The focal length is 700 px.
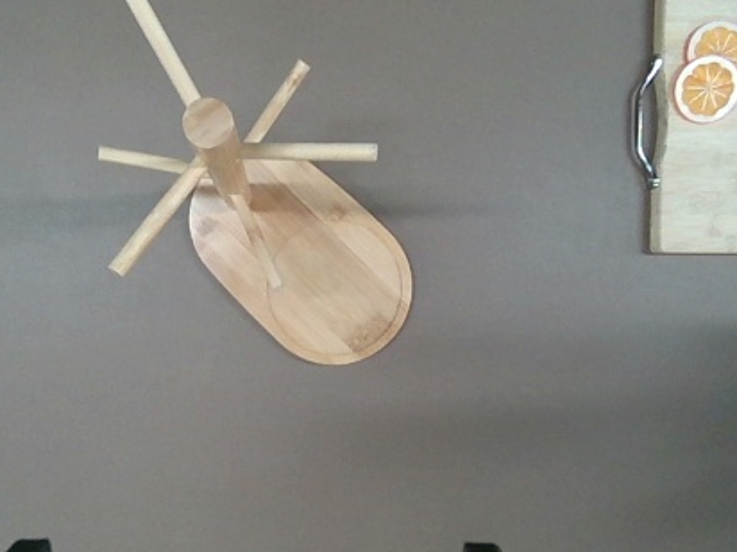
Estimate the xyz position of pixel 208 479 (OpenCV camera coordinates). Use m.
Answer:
(-0.145, 0.184, 0.605)

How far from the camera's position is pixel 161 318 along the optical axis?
1.971 ft

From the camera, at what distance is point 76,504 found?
0.588m

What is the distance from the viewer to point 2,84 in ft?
1.911

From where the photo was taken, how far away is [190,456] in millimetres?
603

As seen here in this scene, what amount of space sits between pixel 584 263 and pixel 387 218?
0.186 m

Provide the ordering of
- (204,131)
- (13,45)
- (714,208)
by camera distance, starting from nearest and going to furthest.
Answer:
(204,131) < (13,45) < (714,208)

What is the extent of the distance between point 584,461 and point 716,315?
184 millimetres

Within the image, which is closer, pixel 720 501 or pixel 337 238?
pixel 337 238

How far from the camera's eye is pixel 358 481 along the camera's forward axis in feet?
2.049

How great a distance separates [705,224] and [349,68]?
34.8 cm

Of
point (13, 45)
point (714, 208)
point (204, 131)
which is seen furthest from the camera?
point (714, 208)

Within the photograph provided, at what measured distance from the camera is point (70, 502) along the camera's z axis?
1.927 ft

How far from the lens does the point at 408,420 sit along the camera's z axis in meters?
0.631

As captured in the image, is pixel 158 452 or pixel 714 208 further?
pixel 714 208

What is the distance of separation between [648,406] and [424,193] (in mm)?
289

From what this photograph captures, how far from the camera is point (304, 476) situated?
61.8cm

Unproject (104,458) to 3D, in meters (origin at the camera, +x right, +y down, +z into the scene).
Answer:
(-0.236, 0.163, 0.592)

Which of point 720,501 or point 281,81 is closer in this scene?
point 281,81

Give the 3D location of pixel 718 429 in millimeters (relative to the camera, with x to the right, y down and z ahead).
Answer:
(327, 146, 675)

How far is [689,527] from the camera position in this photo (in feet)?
2.197

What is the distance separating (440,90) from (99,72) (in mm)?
301

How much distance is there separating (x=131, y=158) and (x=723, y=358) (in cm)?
55.8
